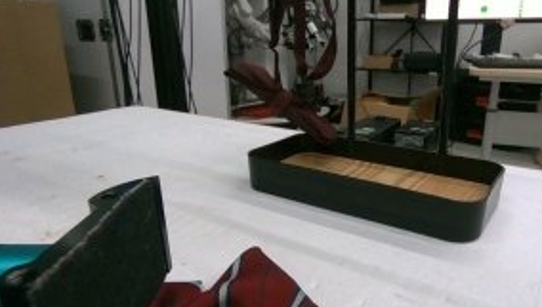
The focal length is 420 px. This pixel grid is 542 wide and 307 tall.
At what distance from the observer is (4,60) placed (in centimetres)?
178.1

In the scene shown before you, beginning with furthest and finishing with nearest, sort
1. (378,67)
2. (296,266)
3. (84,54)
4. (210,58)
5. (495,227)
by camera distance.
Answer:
(378,67), (210,58), (84,54), (495,227), (296,266)

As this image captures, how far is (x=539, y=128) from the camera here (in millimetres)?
1630

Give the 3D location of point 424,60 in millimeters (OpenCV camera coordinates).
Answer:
(1088, -662, 2859)

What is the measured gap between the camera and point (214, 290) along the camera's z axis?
0.197 m

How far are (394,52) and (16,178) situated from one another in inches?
123.61

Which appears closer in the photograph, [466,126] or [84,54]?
[84,54]

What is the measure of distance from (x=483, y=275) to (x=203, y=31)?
241.8 centimetres

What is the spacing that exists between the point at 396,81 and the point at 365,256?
3.116 meters

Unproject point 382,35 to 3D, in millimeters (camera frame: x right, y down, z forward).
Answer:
(882, -929, 3225)

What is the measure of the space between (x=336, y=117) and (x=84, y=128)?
2.750 metres

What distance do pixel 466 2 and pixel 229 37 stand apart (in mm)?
1796

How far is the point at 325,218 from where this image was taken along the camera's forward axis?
30.2 cm

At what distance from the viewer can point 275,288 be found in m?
0.191

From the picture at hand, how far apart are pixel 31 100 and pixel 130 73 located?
2.043ft

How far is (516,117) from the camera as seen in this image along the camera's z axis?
164.6cm

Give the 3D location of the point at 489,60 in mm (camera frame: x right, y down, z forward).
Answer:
(797, -343, 1445)

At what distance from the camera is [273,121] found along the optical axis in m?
2.957

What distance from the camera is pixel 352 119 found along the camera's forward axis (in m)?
0.396

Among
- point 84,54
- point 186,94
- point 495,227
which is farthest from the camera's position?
point 84,54

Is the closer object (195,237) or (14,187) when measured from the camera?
(195,237)

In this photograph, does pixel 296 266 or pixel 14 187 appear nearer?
pixel 296 266

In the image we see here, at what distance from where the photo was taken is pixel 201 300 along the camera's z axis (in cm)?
19.3
